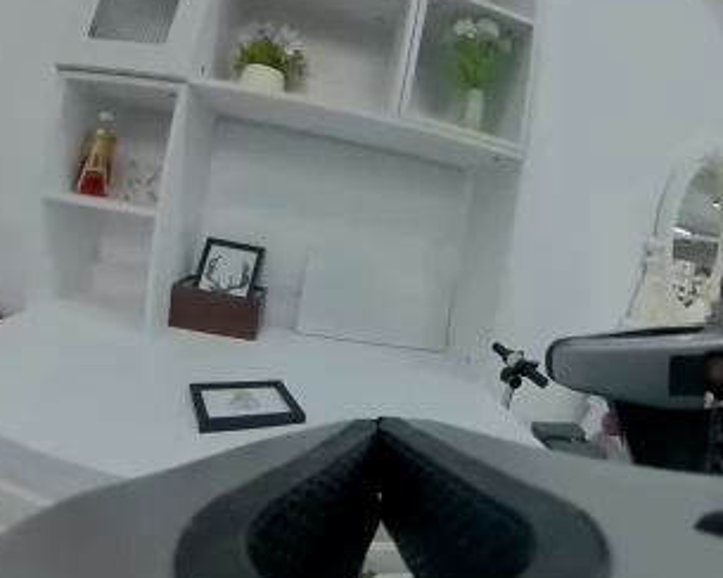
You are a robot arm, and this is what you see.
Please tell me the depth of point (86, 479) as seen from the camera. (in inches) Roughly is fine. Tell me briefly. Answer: Depth: 13 inches.
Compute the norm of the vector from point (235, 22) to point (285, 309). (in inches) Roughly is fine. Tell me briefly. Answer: 28 inches or so.
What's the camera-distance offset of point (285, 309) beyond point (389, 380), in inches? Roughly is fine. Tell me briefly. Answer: About 7 inches.
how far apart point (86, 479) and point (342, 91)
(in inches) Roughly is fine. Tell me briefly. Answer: Roughly 35 inches.
